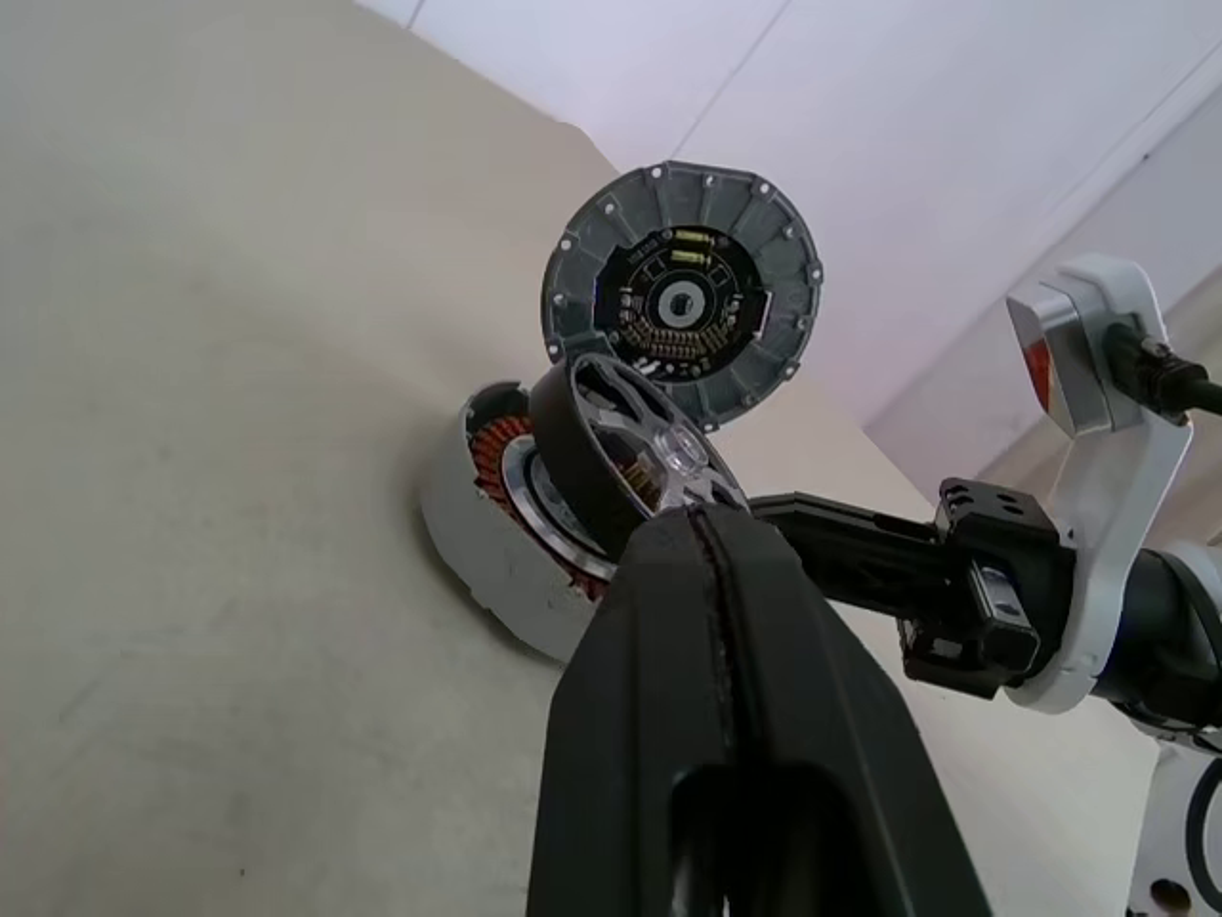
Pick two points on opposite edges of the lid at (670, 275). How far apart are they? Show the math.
True size ≈ 8.7 cm
Opposite edges: (566, 228), (808, 338)
Size in pixels = √((808 - 566)² + (338 - 228)²) = 266 px
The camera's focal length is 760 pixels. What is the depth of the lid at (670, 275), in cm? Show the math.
Distance from the camera = focal length × true size / size in pixels = 760 × 8.7 / 266 = 24.9 cm
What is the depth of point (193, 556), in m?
0.16
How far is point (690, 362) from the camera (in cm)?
25.2
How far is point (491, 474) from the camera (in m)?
0.20
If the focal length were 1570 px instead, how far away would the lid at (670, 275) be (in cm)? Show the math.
Distance from the camera = focal length × true size / size in pixels = 1570 × 8.7 / 266 = 51.3 cm
